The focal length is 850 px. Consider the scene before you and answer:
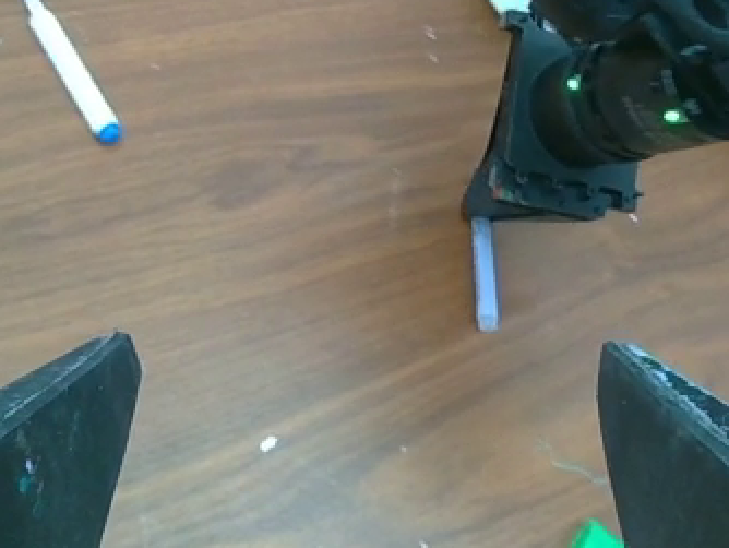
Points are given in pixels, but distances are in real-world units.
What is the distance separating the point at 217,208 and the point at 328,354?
0.101m

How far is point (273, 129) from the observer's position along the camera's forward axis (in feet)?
1.635

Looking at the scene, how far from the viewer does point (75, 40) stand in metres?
0.492

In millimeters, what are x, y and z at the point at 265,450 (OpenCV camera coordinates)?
(-46, 83, 412)

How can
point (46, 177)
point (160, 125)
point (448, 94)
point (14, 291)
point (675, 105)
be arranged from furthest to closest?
point (448, 94) → point (160, 125) → point (46, 177) → point (14, 291) → point (675, 105)

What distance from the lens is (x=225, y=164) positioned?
18.90 inches

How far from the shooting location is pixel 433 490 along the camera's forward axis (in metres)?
0.424

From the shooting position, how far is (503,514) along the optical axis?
16.80 inches

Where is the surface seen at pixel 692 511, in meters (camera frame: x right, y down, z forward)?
(0.039, 0.028, 0.099)

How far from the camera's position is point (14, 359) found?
0.403m

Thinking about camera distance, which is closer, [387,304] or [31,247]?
[31,247]

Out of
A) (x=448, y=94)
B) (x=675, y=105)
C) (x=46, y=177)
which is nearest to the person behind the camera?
(x=675, y=105)

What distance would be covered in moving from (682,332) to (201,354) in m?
0.282

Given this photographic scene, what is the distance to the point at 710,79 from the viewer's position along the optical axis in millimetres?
301

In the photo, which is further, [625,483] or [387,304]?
[387,304]

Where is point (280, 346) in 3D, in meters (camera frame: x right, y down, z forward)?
(-0.042, 0.036, 0.438)

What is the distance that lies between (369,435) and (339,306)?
0.232ft

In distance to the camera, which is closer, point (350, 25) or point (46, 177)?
point (46, 177)

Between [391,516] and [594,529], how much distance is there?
101 millimetres

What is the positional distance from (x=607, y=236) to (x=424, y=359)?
6.10 inches

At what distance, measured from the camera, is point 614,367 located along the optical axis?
135 millimetres

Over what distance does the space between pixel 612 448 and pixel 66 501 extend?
0.082m

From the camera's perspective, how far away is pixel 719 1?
28.0cm
